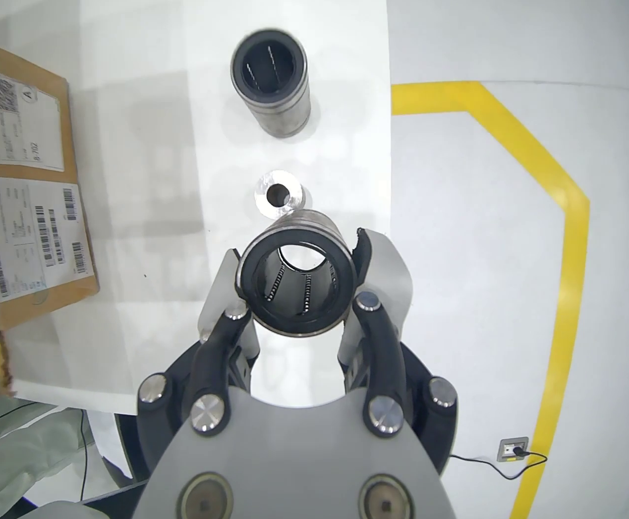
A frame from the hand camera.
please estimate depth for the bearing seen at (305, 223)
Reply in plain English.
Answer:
From where the picture was taken, the bearing seen at (305, 223) is about 0.093 metres away.
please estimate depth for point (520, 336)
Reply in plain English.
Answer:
From where the picture was taken, point (520, 336) is about 0.839 metres away.
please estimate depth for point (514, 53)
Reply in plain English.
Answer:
From where the picture was taken, point (514, 53) is about 0.685 metres away.
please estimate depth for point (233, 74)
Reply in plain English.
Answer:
From where the picture was taken, point (233, 74) is about 0.147 metres away.
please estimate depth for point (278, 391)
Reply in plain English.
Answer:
From where the picture was taken, point (278, 391) is about 0.274 metres away.
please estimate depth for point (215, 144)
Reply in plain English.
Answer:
From where the picture was taken, point (215, 144) is about 0.220 metres away.
